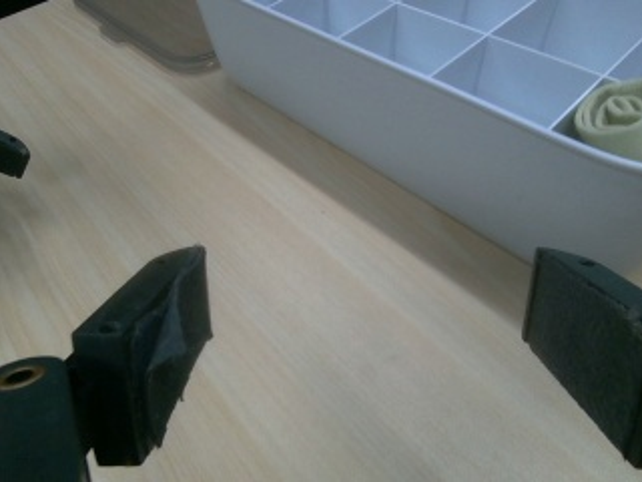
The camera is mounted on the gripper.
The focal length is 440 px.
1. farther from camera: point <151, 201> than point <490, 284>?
yes
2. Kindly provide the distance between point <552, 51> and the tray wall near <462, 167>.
159 mm
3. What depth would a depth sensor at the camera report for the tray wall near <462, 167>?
188 mm
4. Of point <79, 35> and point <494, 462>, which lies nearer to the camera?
point <494, 462>
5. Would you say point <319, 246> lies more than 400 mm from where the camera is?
no
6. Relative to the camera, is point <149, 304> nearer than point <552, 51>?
yes
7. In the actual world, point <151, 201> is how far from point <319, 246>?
107 mm
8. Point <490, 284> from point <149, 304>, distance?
169 mm
